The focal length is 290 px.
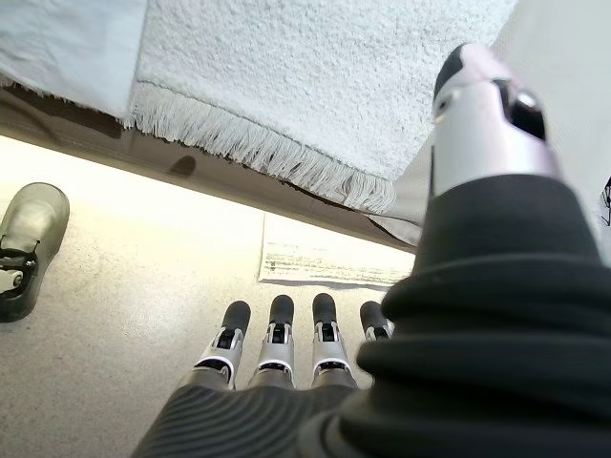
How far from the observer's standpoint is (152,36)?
25.5 cm

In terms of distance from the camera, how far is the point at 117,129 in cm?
30.3

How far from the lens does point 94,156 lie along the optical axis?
0.33 metres

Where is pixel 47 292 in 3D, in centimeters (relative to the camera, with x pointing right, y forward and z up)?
(-35.8, 41.8, -8.6)

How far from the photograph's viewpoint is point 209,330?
527mm

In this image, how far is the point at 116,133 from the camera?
1.003ft

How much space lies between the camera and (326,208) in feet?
1.38

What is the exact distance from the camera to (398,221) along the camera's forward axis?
1.406 ft

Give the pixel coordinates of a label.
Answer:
(329, 259)

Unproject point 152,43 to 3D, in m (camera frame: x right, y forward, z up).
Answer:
(-0.128, 0.257, 0.166)

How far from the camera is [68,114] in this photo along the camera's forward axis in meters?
0.29

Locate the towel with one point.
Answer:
[315, 77]
